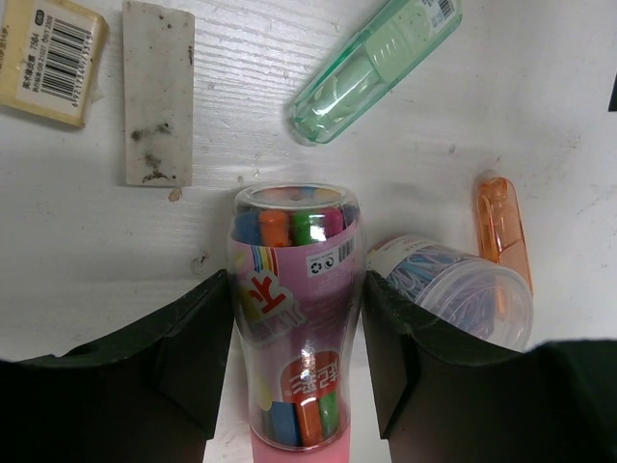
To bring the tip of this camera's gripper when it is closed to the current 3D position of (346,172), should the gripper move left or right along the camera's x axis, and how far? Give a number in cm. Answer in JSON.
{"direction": "right", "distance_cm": 2.1}

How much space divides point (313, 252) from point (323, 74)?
71 mm

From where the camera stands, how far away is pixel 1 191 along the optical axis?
116 millimetres

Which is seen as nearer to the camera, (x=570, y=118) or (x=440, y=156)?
(x=440, y=156)

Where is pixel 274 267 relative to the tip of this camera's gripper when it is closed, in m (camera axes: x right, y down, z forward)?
(-0.006, -0.007, -0.033)

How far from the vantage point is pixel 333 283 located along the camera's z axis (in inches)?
4.79

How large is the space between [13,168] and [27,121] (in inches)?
0.60

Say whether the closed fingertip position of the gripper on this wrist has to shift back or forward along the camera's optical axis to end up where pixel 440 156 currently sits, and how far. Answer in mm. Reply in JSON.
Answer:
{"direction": "forward", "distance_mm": 32}

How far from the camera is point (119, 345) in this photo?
0.076 metres

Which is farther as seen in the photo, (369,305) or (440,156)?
(440,156)

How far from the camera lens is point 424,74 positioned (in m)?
0.167

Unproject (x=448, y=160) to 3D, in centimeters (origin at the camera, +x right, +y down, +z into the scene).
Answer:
(6.7, -3.7, 18.4)

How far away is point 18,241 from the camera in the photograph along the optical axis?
12.1 cm

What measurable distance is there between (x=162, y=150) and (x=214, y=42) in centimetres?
4.3

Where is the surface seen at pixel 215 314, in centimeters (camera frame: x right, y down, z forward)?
(-3.0, 2.4, 11.8)

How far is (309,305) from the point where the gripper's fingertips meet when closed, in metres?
0.029

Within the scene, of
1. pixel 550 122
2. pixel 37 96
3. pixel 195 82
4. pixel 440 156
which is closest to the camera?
pixel 37 96

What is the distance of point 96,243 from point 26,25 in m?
0.066

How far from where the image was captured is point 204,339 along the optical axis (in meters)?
0.106

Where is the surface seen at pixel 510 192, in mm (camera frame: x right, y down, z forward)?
(102, -23, 192)

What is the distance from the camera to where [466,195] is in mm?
194

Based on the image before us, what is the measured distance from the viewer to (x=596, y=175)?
0.234 meters

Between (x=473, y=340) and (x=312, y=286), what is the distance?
0.053 meters

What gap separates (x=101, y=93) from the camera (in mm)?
119

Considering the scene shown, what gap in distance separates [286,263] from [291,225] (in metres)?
0.012

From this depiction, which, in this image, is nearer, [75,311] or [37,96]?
[37,96]

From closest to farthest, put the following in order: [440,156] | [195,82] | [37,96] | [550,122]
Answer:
[37,96] < [195,82] < [440,156] < [550,122]
